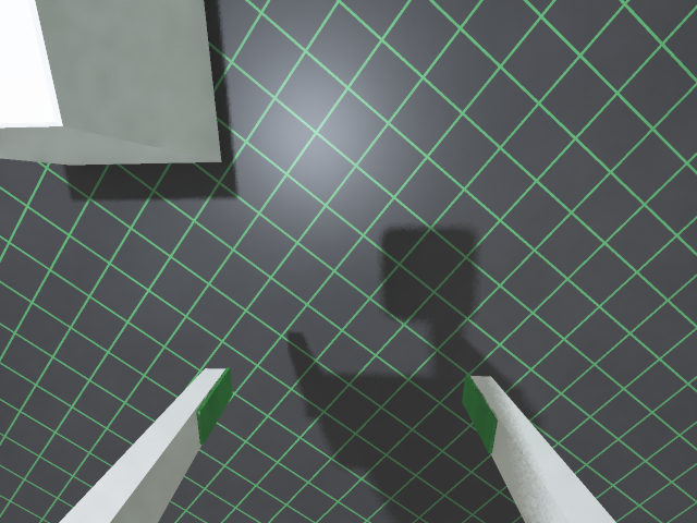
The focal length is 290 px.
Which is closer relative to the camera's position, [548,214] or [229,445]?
[548,214]

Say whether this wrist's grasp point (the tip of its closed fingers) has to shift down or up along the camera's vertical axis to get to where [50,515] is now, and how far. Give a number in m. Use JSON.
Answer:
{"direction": "down", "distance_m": 0.145}

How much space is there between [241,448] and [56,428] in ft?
0.411

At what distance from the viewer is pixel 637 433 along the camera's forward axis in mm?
183

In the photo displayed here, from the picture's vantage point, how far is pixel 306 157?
15.1 centimetres

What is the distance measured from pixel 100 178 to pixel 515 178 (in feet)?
0.720

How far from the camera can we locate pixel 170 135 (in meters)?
0.111

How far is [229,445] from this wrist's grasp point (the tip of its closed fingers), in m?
0.148

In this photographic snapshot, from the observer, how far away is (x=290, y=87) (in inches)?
5.66

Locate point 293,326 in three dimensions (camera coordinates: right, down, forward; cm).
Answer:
(-3.3, 3.8, 17.3)

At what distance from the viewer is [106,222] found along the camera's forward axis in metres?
0.162

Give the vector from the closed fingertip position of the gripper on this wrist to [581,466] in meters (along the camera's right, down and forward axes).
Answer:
(0.152, 0.092, 0.091)

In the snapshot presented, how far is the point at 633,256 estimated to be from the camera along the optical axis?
0.517 ft

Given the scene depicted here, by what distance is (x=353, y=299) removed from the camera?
16.8cm

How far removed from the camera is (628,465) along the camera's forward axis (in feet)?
0.618

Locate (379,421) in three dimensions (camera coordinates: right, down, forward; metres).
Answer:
(0.020, 0.102, 0.186)

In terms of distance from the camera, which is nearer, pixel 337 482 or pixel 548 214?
pixel 548 214

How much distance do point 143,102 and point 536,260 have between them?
0.190 meters

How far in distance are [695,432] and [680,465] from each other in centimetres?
2.6

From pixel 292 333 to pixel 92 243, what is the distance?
124mm

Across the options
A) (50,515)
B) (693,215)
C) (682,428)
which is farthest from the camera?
(50,515)

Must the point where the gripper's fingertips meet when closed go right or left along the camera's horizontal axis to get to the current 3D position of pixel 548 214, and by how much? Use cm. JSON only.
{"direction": "right", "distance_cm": 10.6}

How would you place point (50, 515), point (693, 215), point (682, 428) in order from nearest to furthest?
point (693, 215), point (682, 428), point (50, 515)

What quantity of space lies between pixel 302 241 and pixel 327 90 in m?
0.076

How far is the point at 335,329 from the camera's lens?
0.173 m

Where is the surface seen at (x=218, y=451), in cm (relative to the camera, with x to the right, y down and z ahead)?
(-8.7, 12.8, 19.6)
